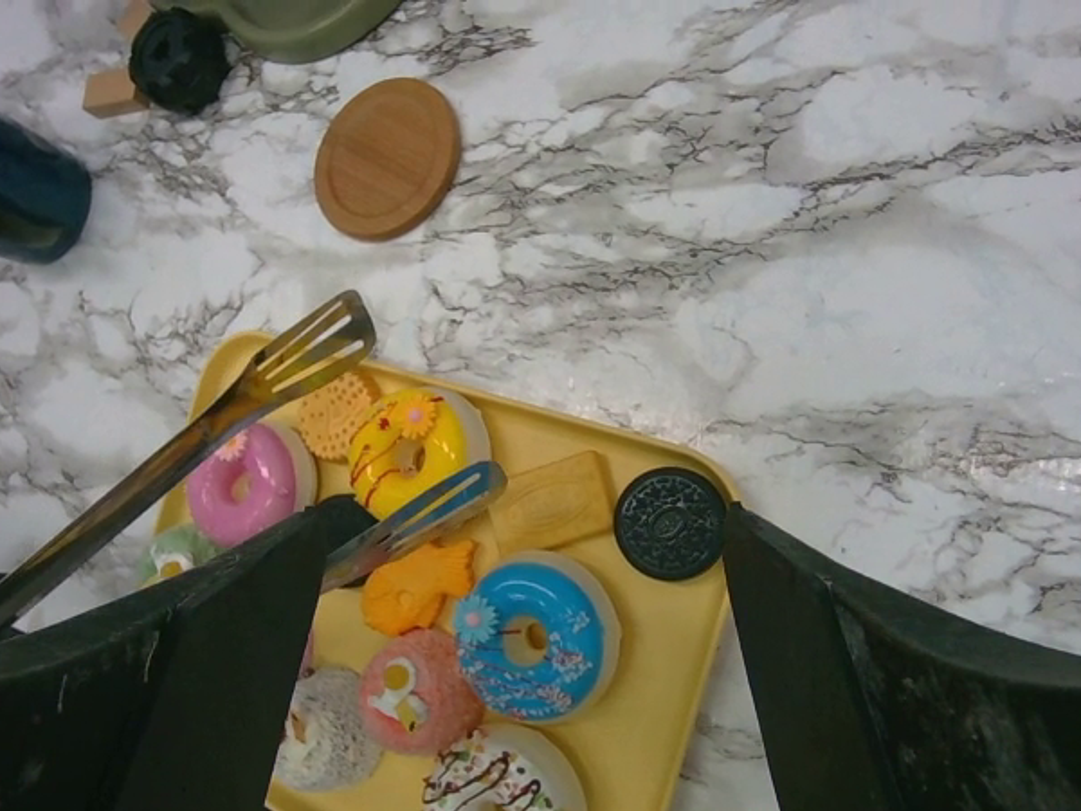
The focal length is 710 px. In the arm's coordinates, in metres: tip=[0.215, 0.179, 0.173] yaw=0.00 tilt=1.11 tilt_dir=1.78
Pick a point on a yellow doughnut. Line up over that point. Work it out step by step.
Yellow doughnut: at (420, 433)
Going straight down, the gripper lands at: (676, 551)
Error right in the image ≈ -0.105 m
Error up in the image ≈ 0.053 m
Image right, in the arm's axes = (cos(yaw), sin(yaw)) = (cos(0.00), sin(0.00)) = (1.000, 0.000)
Image up, in the arm's axes = (-sin(yaw), cos(yaw)) = (0.000, 1.000)
Move = error right × image right + error up × image up = -0.105 × (1.000, 0.000) + 0.053 × (0.000, 1.000) = (-0.105, 0.053) m
New position = tip + move = (0.215, 0.179) + (-0.105, 0.053) = (0.110, 0.232) m
Length of the move = √((-0.105)² + 0.053²) = 0.118 m
Lined up before moving (within 0.02 m)? 0.118 ≥ 0.02, so no
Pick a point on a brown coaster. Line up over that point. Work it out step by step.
Brown coaster: at (391, 145)
Going straight down, the gripper lands at: (676, 551)
Error right in the image ≈ -0.143 m
Error up in the image ≈ 0.217 m
Image right, in the arm's axes = (cos(yaw), sin(yaw)) = (cos(0.00), sin(0.00)) = (1.000, 0.000)
Image up, in the arm's axes = (-sin(yaw), cos(yaw)) = (0.000, 1.000)
Move = error right × image right + error up × image up = -0.143 × (1.000, 0.000) + 0.217 × (0.000, 1.000) = (-0.143, 0.217) m
New position = tip + move = (0.215, 0.179) + (-0.143, 0.217) = (0.072, 0.396) m
Length of the move = √((-0.143)² + 0.217²) = 0.260 m
Lined up before moving (within 0.02 m)? 0.260 ≥ 0.02, so no
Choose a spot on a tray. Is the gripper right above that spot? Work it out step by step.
Tray: at (624, 747)
Going straight down, the gripper lands at: (676, 551)
Error right in the image ≈ -0.029 m
Error up in the image ≈ -0.078 m
Image right, in the arm's axes = (cos(yaw), sin(yaw)) = (cos(0.00), sin(0.00)) = (1.000, 0.000)
Image up, in the arm's axes = (-sin(yaw), cos(yaw)) = (0.000, 1.000)
Move = error right × image right + error up × image up = -0.029 × (1.000, 0.000) + (-0.078) × (0.000, 1.000) = (-0.029, -0.078) m
New position = tip + move = (0.215, 0.179) + (-0.029, -0.078) = (0.186, 0.101) m
Length of the move = √((-0.029)² + (-0.078)²) = 0.083 m
Lined up (within 0.02 m)? 0.083 ≥ 0.02, so no
